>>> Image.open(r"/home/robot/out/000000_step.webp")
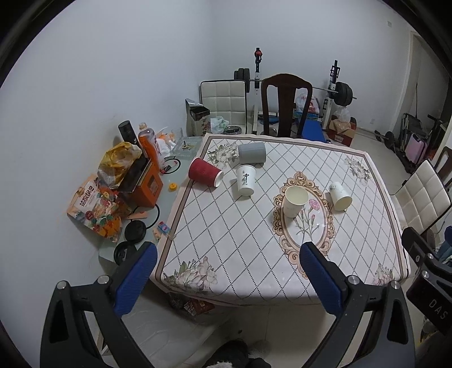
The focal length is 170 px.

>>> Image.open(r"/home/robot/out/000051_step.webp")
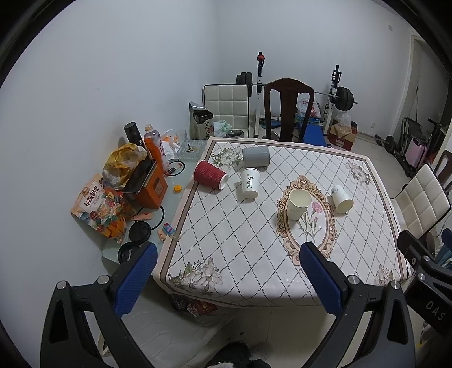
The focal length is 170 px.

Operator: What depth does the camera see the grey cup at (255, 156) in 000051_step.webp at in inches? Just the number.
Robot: 26.1
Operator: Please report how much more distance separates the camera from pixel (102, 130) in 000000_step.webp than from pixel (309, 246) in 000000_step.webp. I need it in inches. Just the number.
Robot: 15.3
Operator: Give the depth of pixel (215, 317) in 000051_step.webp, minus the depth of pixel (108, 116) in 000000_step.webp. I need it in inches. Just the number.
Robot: 3.4
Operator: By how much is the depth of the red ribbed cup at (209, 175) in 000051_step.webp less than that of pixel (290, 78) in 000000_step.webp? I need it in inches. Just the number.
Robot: 17.9
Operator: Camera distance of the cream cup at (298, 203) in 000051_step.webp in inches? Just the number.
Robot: 19.0
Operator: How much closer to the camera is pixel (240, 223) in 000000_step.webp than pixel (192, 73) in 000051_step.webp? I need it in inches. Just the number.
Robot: 22.2
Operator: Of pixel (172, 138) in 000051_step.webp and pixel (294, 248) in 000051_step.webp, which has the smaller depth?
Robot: pixel (294, 248) in 000051_step.webp
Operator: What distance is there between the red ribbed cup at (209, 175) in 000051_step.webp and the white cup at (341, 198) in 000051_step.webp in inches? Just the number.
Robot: 18.6
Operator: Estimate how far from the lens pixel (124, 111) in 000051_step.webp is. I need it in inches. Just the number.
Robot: 22.1
